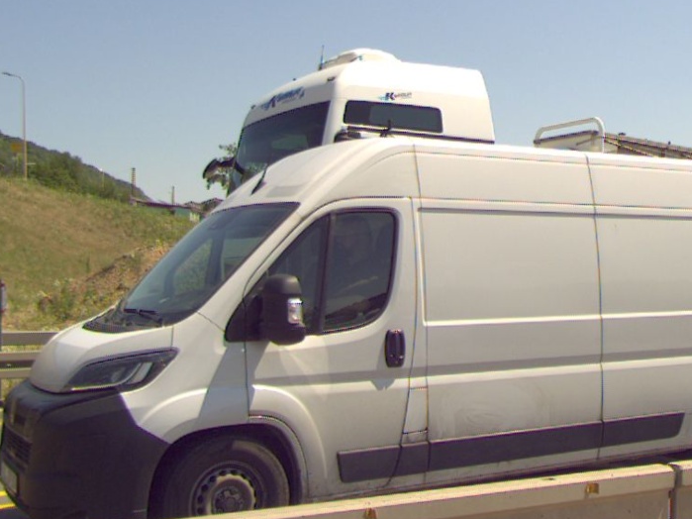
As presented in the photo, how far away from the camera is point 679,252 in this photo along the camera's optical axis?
274 inches

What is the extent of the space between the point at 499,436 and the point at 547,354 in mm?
644

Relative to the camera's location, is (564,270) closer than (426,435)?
No

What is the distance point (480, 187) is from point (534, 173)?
46cm

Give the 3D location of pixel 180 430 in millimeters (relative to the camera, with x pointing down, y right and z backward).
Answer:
(899, -880, -5435)

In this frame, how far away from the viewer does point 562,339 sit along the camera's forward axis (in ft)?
21.1

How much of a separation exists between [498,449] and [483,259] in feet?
3.87

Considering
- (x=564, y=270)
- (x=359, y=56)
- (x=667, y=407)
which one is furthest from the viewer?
(x=359, y=56)

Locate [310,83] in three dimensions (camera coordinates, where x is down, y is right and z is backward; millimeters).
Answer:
(-1871, -359, -10950)

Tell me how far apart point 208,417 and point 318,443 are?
24.8 inches

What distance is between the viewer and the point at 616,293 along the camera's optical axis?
21.8 ft

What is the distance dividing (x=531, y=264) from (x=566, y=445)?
1.24 metres

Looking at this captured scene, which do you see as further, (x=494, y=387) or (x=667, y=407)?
(x=667, y=407)

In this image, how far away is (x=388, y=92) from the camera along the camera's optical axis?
9582mm

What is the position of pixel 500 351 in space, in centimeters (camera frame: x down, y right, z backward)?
(56, 100, -615)

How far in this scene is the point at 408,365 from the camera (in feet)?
19.4

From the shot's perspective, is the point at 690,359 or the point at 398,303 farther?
the point at 690,359

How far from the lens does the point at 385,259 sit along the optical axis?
5905mm

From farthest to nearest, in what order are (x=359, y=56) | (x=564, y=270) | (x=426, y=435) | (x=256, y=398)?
(x=359, y=56) > (x=564, y=270) > (x=426, y=435) > (x=256, y=398)

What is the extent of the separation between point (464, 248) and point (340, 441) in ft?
4.57

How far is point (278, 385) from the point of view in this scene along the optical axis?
216 inches

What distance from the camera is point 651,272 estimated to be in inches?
269

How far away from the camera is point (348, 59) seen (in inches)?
430
